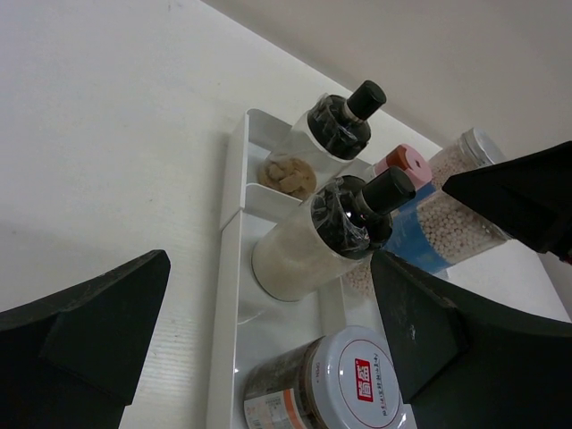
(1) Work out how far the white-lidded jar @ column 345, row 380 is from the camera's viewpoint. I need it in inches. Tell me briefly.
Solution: 7in.
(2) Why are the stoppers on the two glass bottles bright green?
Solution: They're black, not green.
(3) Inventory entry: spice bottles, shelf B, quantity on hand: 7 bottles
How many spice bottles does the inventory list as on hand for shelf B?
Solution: The inventory lists 7 bottles on hand for shelf B.
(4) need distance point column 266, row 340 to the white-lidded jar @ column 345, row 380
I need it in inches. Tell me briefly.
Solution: 4in or so.
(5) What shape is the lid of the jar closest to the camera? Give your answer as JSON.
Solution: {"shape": "round"}
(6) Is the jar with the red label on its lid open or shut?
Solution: Shut.
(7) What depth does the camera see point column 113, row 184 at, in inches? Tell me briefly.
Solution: I'd estimate 11in.
